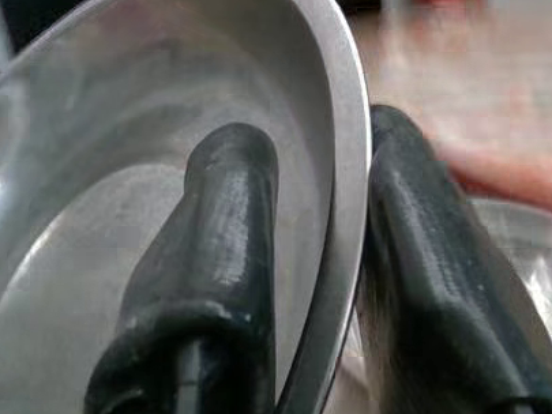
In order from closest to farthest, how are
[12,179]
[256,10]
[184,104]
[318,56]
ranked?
[318,56] → [256,10] → [184,104] → [12,179]

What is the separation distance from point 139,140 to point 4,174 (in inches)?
2.22

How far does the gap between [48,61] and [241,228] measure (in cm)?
15.3

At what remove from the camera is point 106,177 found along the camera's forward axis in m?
0.190

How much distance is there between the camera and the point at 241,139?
0.083m

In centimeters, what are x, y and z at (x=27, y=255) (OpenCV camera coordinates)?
(-8.6, 1.7, 19.4)

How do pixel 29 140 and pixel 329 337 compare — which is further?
pixel 29 140

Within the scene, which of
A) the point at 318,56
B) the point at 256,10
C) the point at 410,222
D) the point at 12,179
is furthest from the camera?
the point at 12,179

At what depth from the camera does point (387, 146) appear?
0.075 m

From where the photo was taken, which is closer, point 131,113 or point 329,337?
point 329,337

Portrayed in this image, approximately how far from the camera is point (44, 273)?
18.5cm

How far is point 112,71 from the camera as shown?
0.182m

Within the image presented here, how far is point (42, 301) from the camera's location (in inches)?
7.03

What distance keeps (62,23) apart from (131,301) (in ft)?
0.484

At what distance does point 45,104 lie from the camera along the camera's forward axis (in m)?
0.194

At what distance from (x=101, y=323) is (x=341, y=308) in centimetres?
10.8

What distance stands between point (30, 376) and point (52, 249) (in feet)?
0.145

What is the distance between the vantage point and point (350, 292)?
0.225 ft

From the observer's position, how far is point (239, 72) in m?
0.149

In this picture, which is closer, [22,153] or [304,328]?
[304,328]

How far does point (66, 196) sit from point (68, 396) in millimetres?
74

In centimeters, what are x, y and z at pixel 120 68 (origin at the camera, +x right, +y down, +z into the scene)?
(-5.0, -4.5, 18.0)

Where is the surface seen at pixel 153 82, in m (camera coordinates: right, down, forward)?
(-0.039, -0.040, 0.175)
